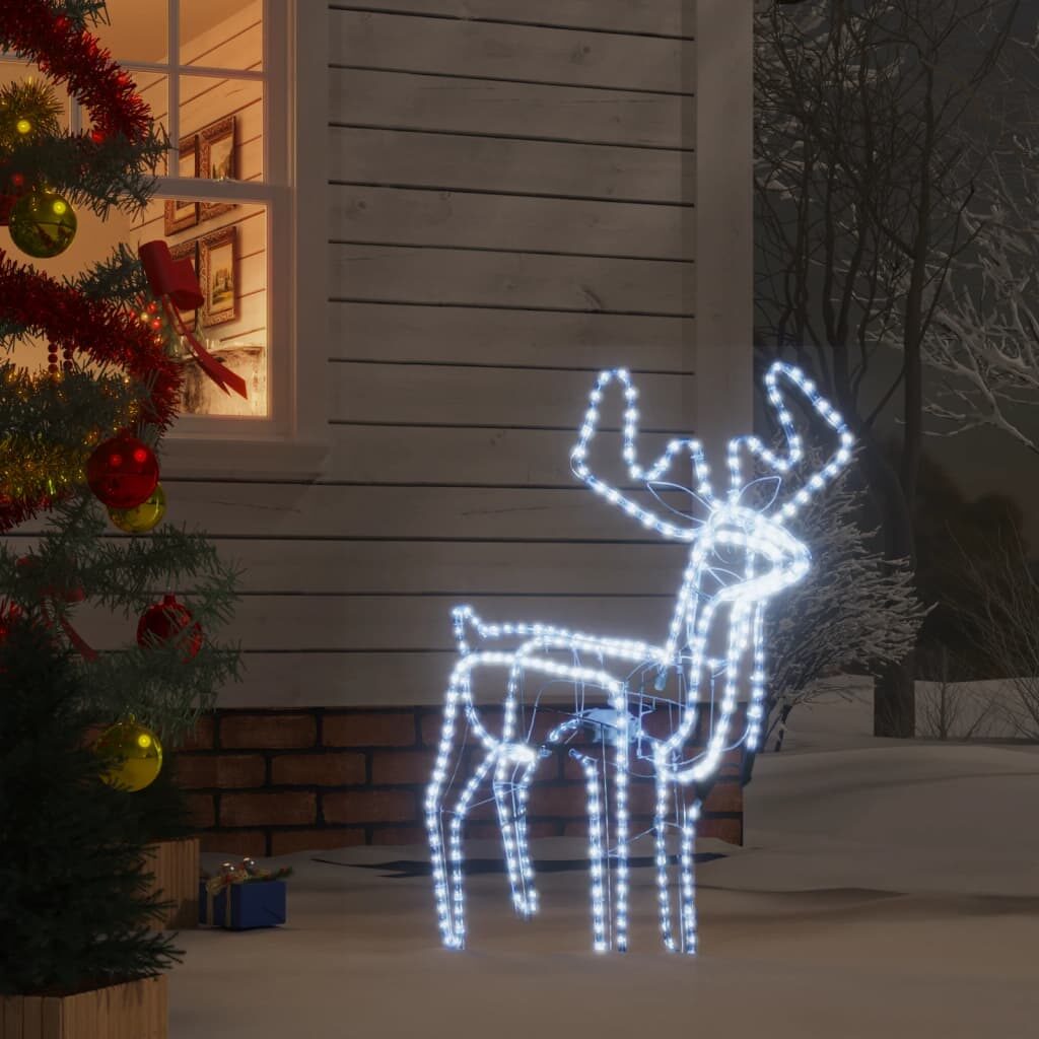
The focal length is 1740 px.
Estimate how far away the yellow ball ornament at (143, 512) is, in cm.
404.7
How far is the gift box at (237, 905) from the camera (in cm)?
467.2
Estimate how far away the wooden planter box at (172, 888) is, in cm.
477.3
